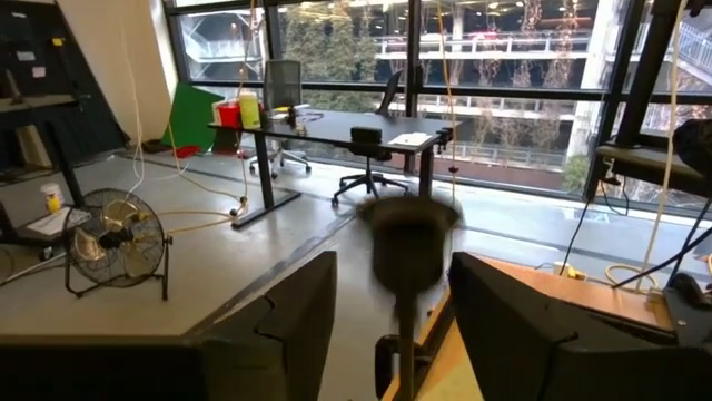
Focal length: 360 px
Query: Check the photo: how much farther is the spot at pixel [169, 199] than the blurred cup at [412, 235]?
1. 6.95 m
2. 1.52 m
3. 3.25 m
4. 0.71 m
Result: 3. 3.25 m
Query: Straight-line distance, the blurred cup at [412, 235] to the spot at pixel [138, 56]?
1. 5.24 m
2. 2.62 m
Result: 1. 5.24 m
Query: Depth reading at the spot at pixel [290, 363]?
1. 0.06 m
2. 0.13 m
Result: 1. 0.06 m
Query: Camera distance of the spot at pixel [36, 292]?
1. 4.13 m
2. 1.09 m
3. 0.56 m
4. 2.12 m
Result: 4. 2.12 m
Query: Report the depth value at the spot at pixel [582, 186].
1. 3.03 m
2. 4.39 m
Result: 1. 3.03 m
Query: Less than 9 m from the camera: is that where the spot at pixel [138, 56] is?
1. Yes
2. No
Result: 1. Yes
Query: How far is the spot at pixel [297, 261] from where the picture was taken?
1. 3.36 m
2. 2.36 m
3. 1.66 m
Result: 2. 2.36 m
